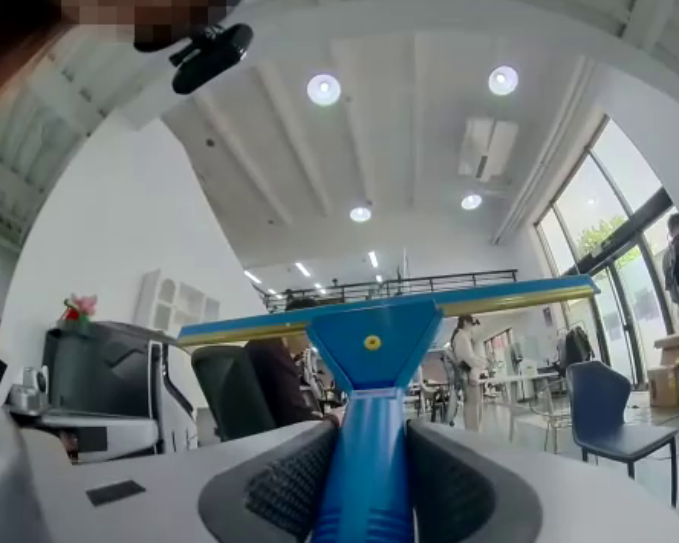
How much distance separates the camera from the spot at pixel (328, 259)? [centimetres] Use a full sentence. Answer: In camera coordinates, the spot at pixel (328, 259) has a depth of 748.3 centimetres.
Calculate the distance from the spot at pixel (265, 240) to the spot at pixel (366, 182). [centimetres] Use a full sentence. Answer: The segment joining the spot at pixel (265, 240) and the spot at pixel (366, 182) has a length of 379.8 centimetres.
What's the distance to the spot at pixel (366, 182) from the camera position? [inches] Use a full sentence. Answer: In camera coordinates, the spot at pixel (366, 182) has a depth of 248.4 inches.
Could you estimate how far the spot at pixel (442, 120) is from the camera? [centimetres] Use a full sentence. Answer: In camera coordinates, the spot at pixel (442, 120) has a depth of 437.3 centimetres.
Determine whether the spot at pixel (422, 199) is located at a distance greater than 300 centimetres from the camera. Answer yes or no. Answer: yes
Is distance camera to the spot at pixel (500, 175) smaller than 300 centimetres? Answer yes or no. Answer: no
